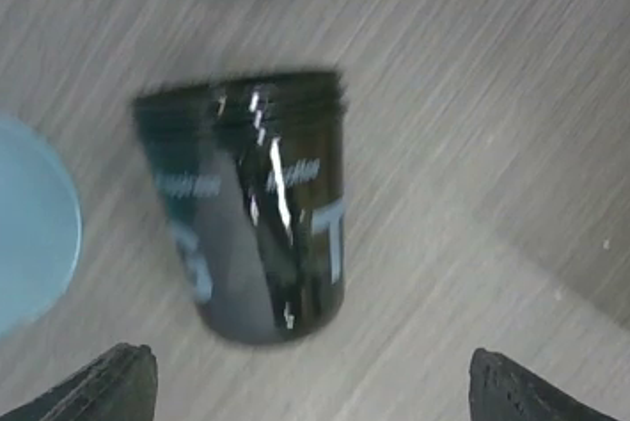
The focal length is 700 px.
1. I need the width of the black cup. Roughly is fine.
7 centimetres.
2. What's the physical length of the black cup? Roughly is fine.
10 centimetres.
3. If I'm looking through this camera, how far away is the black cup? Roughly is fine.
25 centimetres.
